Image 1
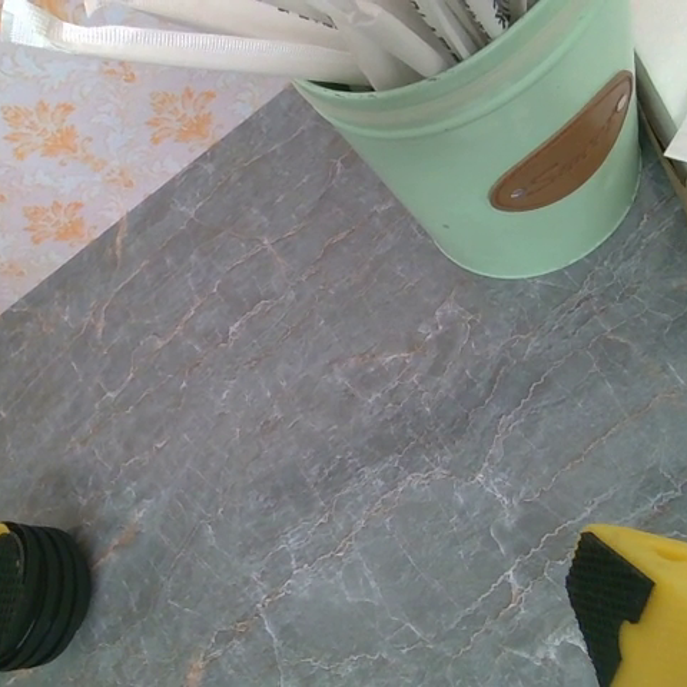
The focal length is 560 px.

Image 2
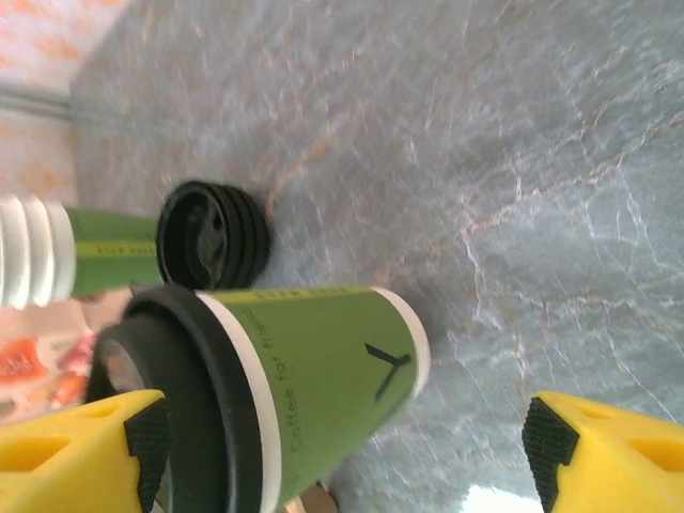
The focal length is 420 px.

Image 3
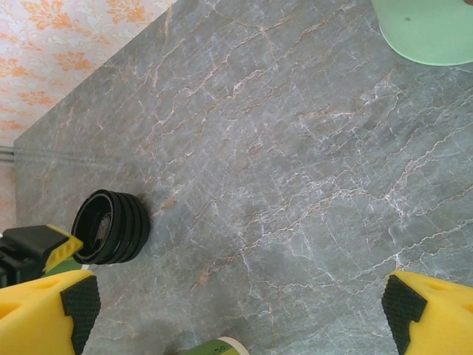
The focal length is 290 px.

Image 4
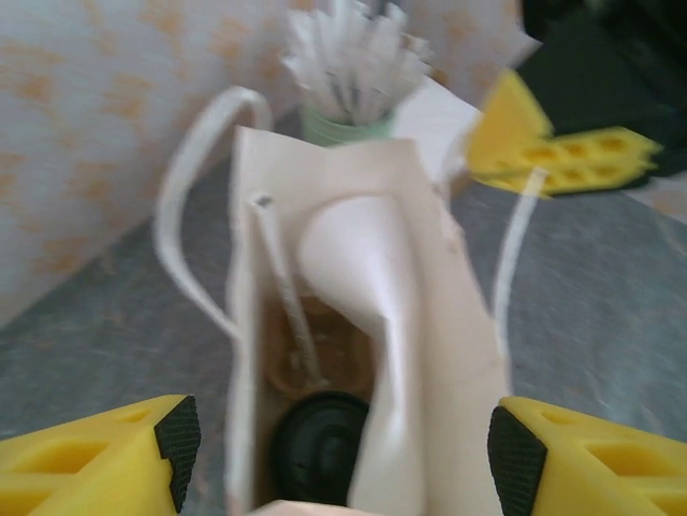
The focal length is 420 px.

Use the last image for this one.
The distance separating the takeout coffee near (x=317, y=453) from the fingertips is 21.6 centimeters.
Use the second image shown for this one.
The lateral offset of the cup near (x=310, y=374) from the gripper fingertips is 1.2 centimeters to the left.
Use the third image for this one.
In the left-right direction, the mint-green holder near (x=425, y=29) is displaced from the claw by 10.7 centimeters to the right.
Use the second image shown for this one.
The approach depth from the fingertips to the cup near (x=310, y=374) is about 3.3 centimeters.
